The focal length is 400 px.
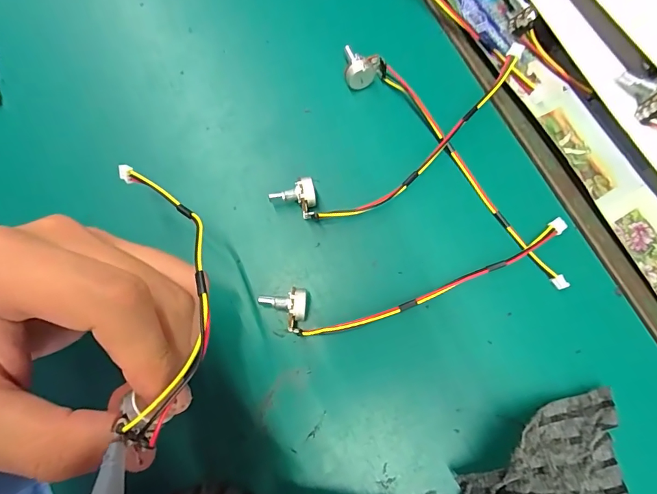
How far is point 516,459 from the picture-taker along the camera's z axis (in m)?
0.169

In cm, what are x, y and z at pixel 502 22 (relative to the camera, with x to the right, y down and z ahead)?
(10.2, -13.2, 23.3)

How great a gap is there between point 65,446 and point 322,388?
0.372 feet

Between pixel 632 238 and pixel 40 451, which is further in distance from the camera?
pixel 632 238

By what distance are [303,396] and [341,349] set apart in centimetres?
3.0

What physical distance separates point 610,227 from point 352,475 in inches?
7.21

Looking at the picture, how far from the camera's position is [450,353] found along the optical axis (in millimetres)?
206

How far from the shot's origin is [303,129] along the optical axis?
0.765ft

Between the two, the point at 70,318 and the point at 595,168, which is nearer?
the point at 70,318

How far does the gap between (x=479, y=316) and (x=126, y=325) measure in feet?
0.547

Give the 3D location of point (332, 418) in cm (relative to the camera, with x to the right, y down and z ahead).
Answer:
(0.2, 8.6, 20.0)

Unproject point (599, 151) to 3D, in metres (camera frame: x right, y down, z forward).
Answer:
(0.150, -0.053, 0.219)

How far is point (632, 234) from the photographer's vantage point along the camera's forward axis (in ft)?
0.676

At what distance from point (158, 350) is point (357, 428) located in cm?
11.6

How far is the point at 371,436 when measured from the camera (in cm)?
19.8

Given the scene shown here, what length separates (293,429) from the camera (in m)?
0.199

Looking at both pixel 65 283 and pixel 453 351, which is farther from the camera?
pixel 453 351

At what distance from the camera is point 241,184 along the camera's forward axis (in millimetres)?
226

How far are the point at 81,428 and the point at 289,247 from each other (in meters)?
0.123

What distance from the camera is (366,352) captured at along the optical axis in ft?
0.678

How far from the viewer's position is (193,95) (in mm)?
238
